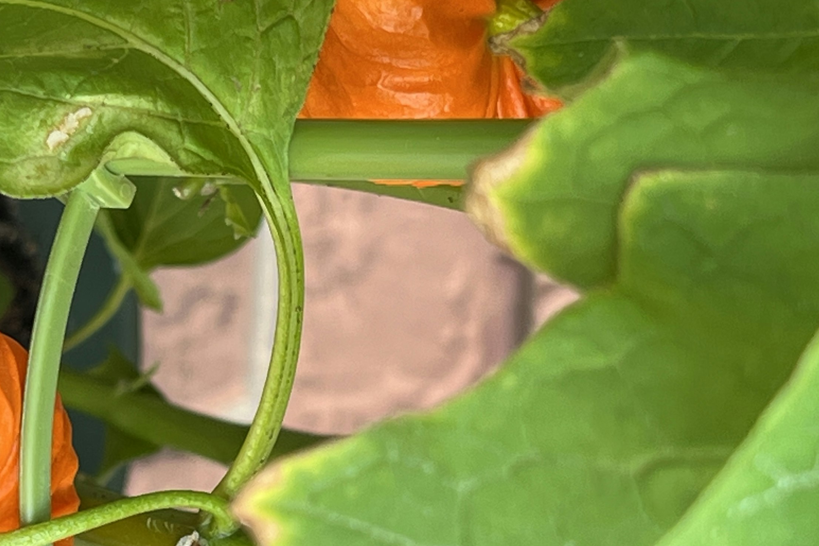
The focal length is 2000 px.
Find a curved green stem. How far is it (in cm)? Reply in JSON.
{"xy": [282, 342], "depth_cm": 20.1}
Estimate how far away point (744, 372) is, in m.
0.15
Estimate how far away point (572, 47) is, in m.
0.20
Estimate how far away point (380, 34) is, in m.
0.26
